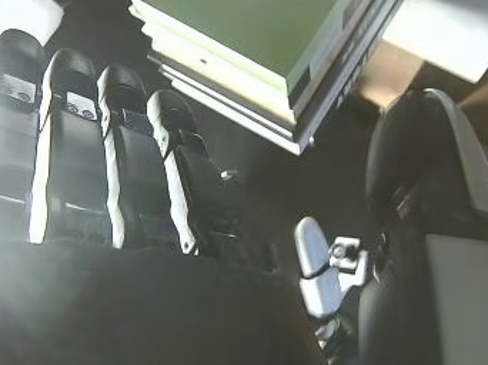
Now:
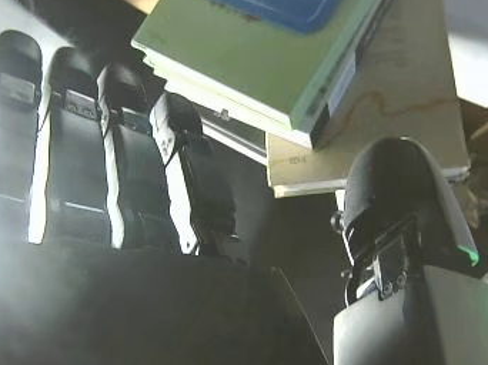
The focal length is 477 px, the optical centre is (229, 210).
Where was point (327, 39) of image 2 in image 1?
out of view
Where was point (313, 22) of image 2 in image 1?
out of view
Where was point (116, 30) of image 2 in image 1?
out of view
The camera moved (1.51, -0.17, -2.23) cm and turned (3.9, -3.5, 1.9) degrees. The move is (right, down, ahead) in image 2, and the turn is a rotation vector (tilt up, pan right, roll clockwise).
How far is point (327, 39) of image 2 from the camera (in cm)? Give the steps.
Same point in image 1: out of view, so can't triangulate
Depth ≈ 41.3 cm
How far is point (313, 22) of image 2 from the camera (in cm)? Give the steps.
Same point in image 1: out of view, so can't triangulate
Depth ≈ 42.0 cm
